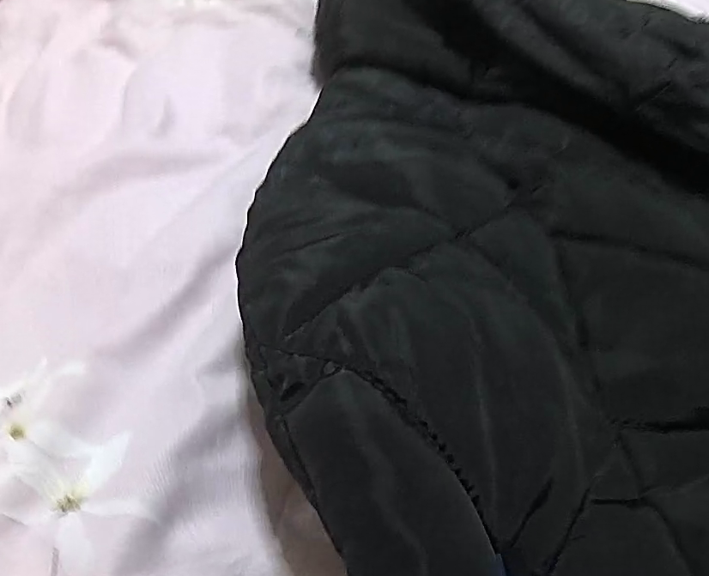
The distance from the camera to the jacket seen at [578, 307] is 0.204 m.
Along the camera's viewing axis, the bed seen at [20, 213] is 0.249 m out.
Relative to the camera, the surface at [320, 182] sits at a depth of 0.207 m.
